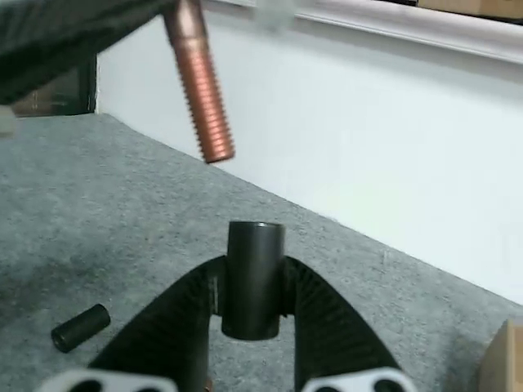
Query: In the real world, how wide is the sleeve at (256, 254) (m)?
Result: roughly 0.017 m
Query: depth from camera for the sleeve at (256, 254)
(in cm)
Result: The camera is 10.3 cm from the sleeve at (256, 254).
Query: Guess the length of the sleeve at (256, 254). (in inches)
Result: About 1.3 in, I think.
